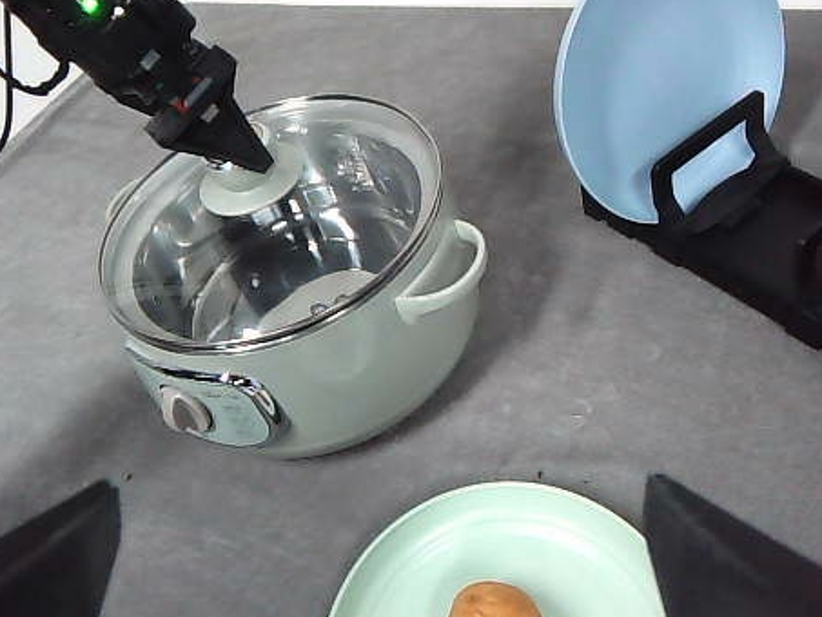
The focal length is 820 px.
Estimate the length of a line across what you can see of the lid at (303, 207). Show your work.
True span: about 24.1 cm
Endpoints: (113, 312), (431, 138)
Apparent span = sqrt((431 - 113)^2 + (312 - 138)^2) = 362 px
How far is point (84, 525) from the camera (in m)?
0.110
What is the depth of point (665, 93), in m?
0.597
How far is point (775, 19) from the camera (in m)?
0.593
